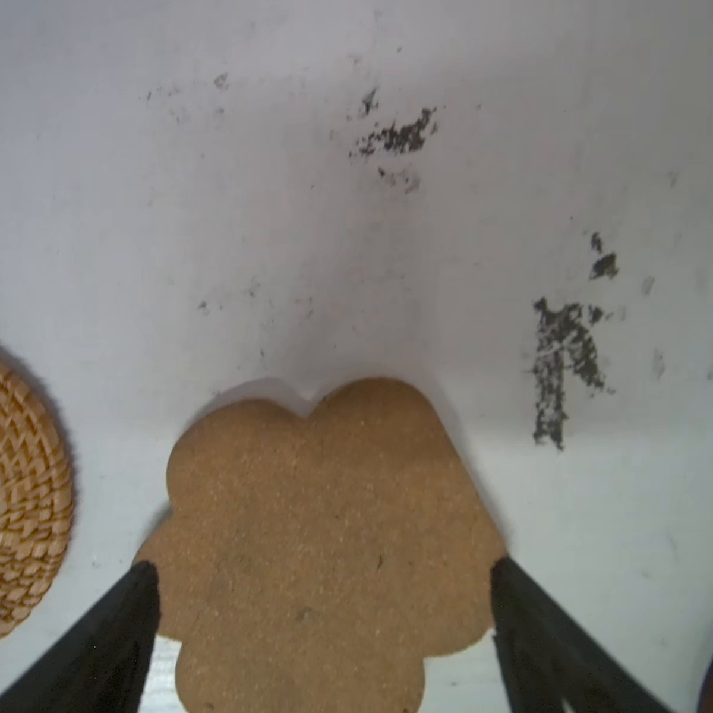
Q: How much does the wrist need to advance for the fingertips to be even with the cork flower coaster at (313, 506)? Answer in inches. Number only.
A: 1.4
